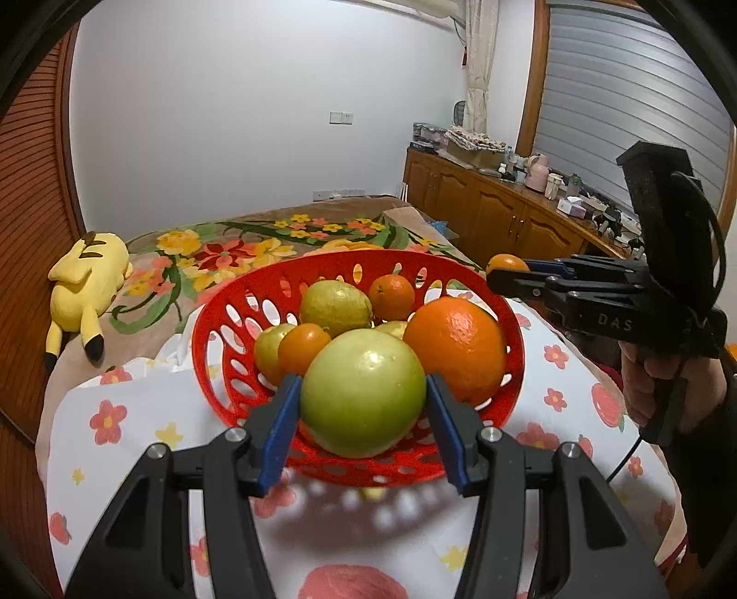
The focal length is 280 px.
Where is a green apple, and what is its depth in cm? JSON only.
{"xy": [363, 392], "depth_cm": 9.6}
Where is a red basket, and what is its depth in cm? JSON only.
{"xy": [221, 323], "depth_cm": 20.0}
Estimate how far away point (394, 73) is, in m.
1.569
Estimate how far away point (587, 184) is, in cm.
123.1
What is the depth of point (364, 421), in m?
0.094
